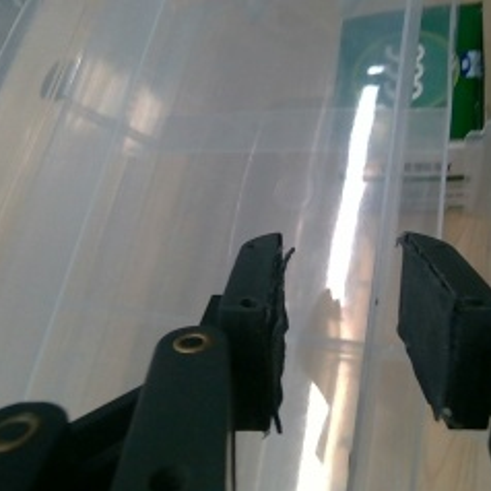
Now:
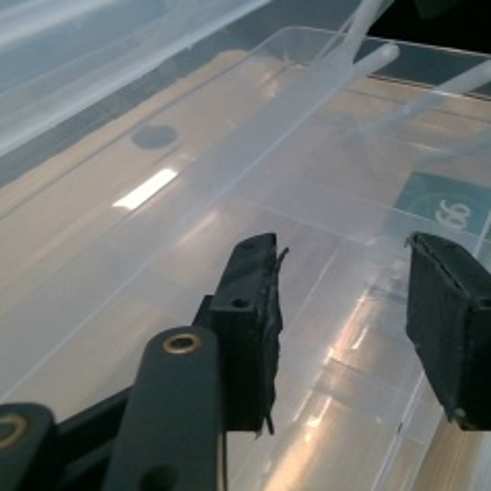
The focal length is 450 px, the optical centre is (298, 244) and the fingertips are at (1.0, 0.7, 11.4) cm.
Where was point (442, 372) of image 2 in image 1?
[430, 371]
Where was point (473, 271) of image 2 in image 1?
[458, 269]
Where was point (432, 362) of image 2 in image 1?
[421, 361]
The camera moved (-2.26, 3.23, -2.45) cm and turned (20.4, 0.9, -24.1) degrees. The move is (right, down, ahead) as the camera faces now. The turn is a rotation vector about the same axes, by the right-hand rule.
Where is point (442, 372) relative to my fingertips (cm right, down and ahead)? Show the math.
Same point in image 1: (430, 371)
Lens distortion: small
With the camera's turn undone = (430, 371) rotated by (-20.4, -0.9, 24.1) degrees = (335, 622)
Shift in y = 622 − 372 = 250 px
Pixels from centre = 622 − 244 = 378 px
Depth = (focal length × move down − pixels from centre × move ahead) / shift = (450 × 3.23 − 378 × (-2.45)) / 250 = (1453.5 − (-926.1)) / 250 = 2379.6 / 250 = 9.5 cm
Right of the camera = (x − centre x) × depth / focal length = (442 − 298) × 9.5 / 450 = 3.0 cm
Down from the camera = (y − centre y) × depth / focal length = (372 − 244) × 9.5 / 450 = 2.7 cm
From the fingertips = (right, down, depth) − fingertips = (3.0, 2.7, 9.5) − (1.0, 0.7, 11.4) = (2.0, 2.0, -1.9) cm
Is that point where the fingertips would close? maybe
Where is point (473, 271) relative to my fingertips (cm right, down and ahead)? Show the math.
Same point in image 1: (458, 269)
Lens distortion: small
With the camera's turn undone = (458, 269) rotated by (-20.4, -0.9, 24.1) degrees = (406, 507)
Shift in y = 507 − 271 = 236 px
Pixels from centre = 507 − 244 = 263 px
Depth = (focal length × move down − pixels from centre × move ahead) / shift = (450 × 3.23 − 263 × (-2.45)) / 236 = (1453.5 − (-644.35)) / 236 = 2097.85 / 236 = 8.9 cm
Right of the camera = (x − centre x) × depth / focal length = (473 − 298) × 8.9 / 450 = 3.5 cm
Down from the camera = (y − centre y) × depth / focal length = (271 − 244) × 8.9 / 450 = 0.5 cm
From the fingertips = (right, down, depth) − fingertips = (3.5, 0.5, 8.9) − (1.0, 0.7, 11.4) = (2.5, -0.2, -2.5) cm
Is that point where the fingertips would close? maybe
